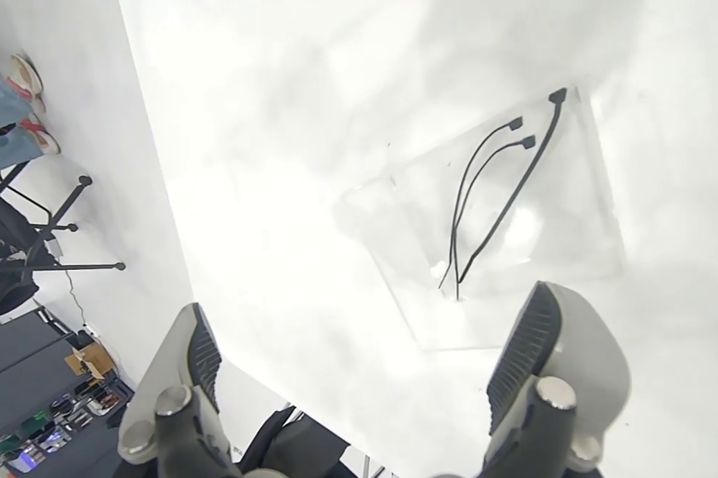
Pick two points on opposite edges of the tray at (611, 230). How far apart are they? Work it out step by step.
True size ≈ 12.5 cm
Edges: (385, 284), (608, 178)
Apparent size = √((608 - 385)² + (284 - 178)²) = 247 px
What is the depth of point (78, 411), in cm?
417.7
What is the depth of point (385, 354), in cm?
25.5
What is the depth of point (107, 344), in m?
3.770
